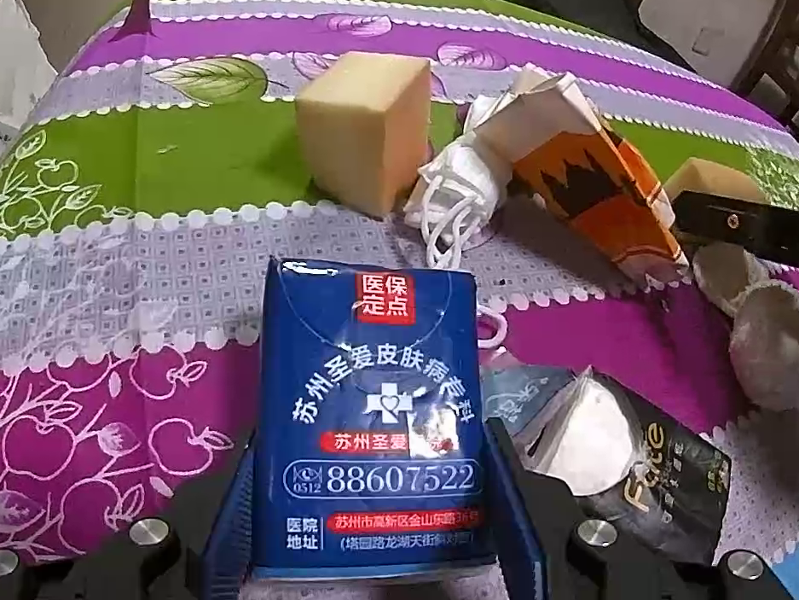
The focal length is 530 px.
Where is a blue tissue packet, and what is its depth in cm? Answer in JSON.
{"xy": [370, 424], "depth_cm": 10.4}
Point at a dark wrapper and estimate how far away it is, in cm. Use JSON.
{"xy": [631, 475], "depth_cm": 12.0}
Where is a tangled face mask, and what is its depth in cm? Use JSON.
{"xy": [456, 202], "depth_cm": 16.6}
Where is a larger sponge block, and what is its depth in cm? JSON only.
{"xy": [366, 130], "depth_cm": 15.3}
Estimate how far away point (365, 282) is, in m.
0.12
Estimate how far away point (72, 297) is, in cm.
13.8
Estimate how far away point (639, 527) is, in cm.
11.2
